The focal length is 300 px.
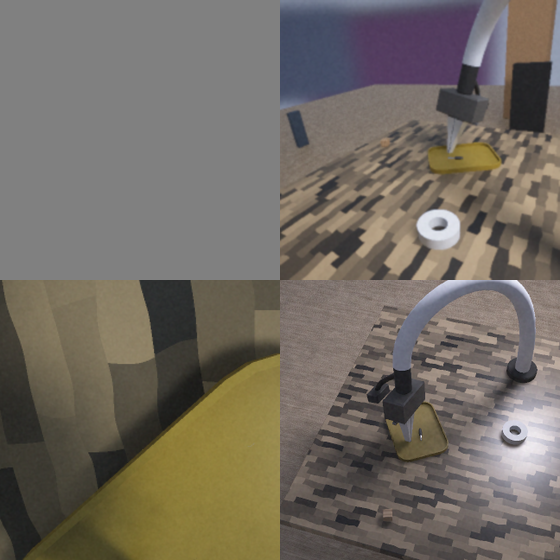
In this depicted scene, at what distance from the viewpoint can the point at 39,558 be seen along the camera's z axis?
0.440ft

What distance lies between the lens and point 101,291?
11.1 cm

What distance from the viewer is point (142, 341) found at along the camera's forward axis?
0.111 meters

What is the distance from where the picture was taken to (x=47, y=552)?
13.3 cm

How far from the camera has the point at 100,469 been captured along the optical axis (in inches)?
4.86

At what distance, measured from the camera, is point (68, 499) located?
0.423 ft
